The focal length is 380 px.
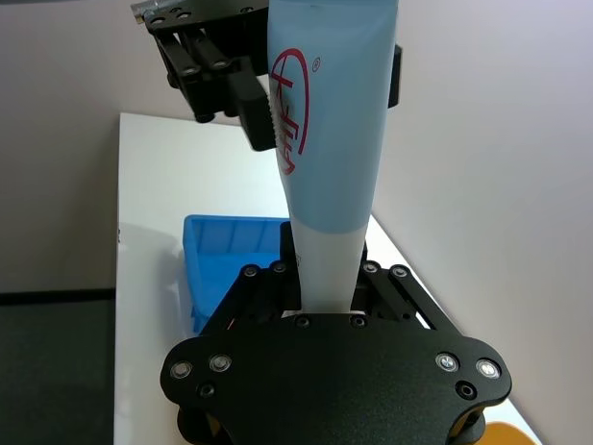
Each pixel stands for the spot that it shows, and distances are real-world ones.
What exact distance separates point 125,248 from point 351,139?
529 millimetres

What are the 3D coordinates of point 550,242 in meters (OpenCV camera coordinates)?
(0.322, 0.026, 0.474)

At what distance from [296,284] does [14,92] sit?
2.962ft

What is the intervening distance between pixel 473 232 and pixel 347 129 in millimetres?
551

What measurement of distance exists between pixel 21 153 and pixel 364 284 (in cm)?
98.2

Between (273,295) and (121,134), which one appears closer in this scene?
(273,295)

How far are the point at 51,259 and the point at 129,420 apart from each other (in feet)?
2.906

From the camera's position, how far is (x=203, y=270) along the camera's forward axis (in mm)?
547

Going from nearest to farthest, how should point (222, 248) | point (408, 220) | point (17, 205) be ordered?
point (222, 248) < point (408, 220) < point (17, 205)

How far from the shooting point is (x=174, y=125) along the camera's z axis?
0.903 metres

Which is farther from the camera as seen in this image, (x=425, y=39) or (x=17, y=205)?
(x=17, y=205)

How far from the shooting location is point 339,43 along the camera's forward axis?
0.302ft

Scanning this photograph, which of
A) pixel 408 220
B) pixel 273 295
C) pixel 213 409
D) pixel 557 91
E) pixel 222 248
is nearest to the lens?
pixel 213 409

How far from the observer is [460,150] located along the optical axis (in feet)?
1.970

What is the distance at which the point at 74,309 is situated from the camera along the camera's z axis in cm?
119.9

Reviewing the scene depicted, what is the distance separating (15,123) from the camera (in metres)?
0.815

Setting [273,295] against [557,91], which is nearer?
[273,295]

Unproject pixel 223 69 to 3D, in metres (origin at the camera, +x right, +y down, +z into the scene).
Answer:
(-0.028, -0.059, 0.145)

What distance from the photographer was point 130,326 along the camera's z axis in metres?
0.457

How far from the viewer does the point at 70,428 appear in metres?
0.933

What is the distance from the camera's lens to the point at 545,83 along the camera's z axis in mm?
472

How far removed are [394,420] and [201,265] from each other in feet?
1.587

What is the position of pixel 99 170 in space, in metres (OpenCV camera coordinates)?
(-0.489, -0.129, 0.933)
